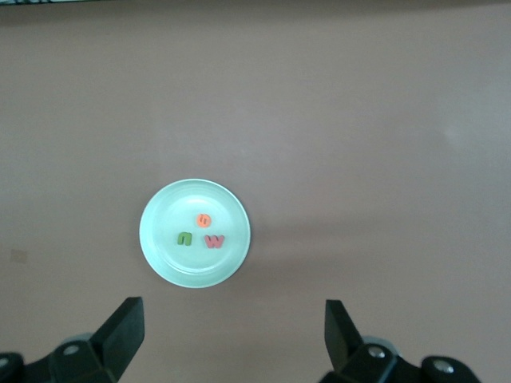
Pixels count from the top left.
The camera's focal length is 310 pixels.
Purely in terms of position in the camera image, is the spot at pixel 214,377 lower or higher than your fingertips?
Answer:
lower
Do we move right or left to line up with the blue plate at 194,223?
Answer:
left
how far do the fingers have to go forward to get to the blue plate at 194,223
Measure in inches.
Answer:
about 16 in
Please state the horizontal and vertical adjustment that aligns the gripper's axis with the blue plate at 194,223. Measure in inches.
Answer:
left by 4 in, then down by 2 in
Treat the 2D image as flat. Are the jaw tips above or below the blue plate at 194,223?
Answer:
below
